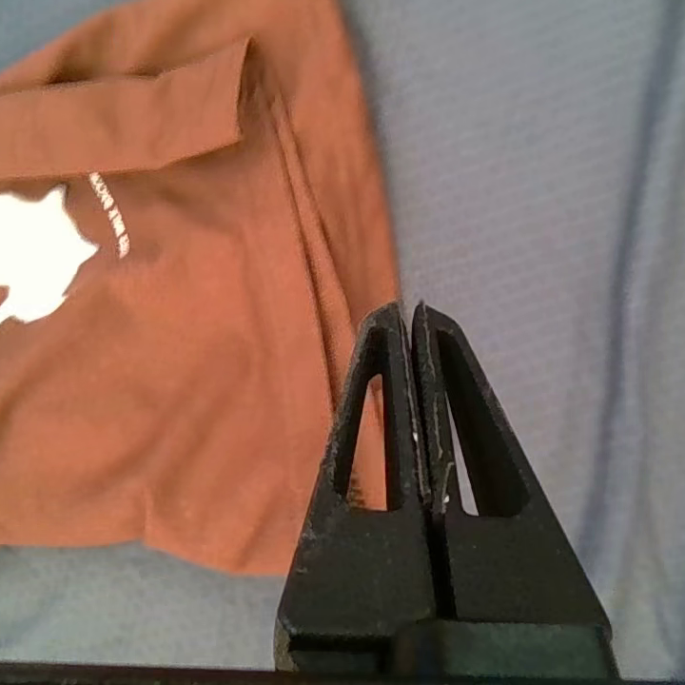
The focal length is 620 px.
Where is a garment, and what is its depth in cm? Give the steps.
Pixel: (69, 269)
Endpoints: (38, 52), (77, 544)
Size in the image = √((77 - 38)² + (544 - 52)²) = 494 px
Actual size ≈ 23.3 cm
Depth = focal length × actual size / size in the image = 620 × 23.3 / 494 = 29.2 cm
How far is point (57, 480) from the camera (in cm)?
29.0
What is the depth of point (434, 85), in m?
0.277
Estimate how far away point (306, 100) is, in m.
0.275
